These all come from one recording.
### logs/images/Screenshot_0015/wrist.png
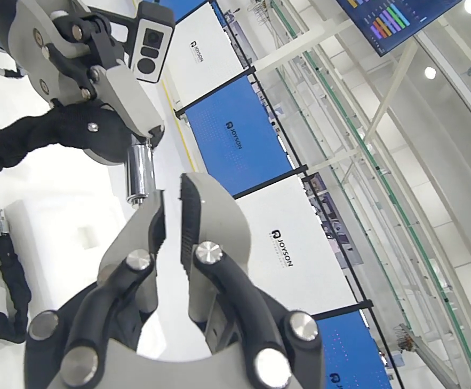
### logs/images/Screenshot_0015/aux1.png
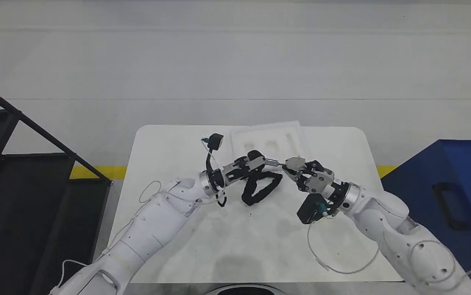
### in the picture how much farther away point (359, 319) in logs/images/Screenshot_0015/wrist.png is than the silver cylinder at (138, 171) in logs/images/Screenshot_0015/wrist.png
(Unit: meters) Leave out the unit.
2.53

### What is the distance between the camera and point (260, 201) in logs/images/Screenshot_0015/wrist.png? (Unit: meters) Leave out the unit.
3.27

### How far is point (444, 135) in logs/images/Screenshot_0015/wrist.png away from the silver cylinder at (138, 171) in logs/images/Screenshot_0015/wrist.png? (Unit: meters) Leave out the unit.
5.03

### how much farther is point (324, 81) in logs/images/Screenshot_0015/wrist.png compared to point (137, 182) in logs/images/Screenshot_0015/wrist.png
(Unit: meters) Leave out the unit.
4.65

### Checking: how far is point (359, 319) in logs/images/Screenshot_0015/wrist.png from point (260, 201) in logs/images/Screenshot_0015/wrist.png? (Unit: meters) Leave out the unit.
1.57

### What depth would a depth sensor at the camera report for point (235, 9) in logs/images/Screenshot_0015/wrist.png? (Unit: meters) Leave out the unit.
4.89

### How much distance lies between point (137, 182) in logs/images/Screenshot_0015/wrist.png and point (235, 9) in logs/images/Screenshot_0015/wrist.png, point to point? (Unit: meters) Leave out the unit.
5.96

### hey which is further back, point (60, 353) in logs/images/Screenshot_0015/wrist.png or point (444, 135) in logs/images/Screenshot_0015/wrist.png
point (444, 135) in logs/images/Screenshot_0015/wrist.png

